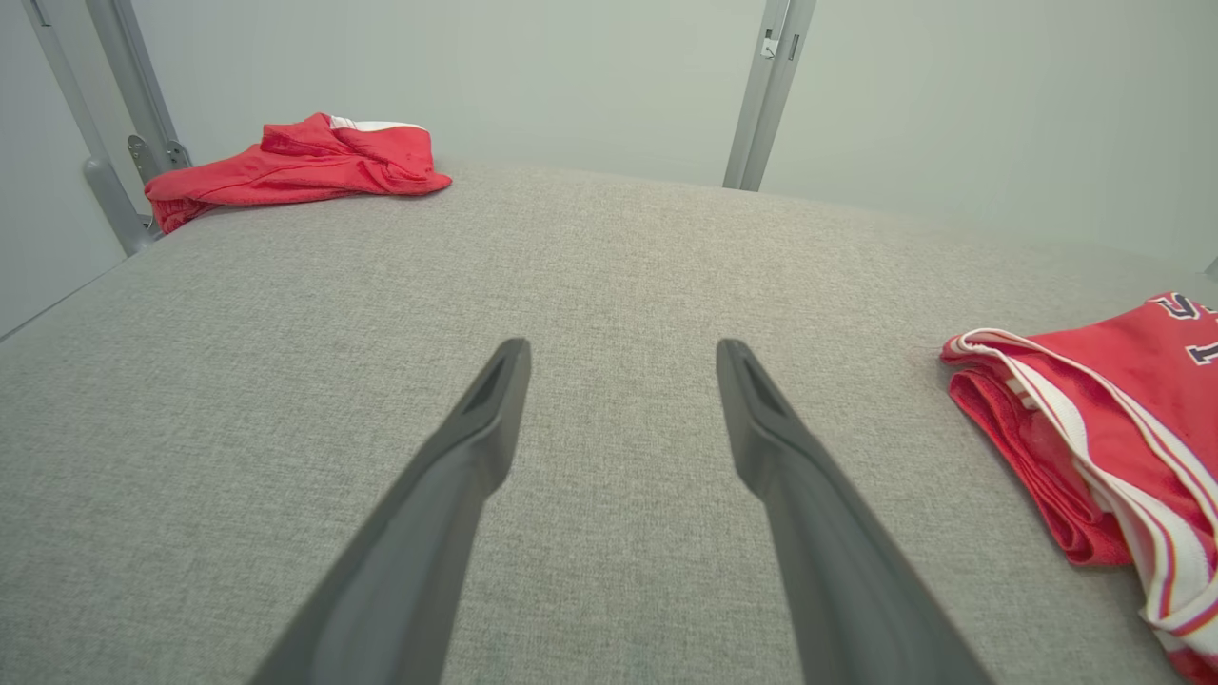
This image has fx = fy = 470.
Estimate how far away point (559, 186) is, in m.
0.433
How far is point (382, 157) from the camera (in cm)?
38.3
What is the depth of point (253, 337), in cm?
24.1
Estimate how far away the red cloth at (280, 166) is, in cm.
38.5
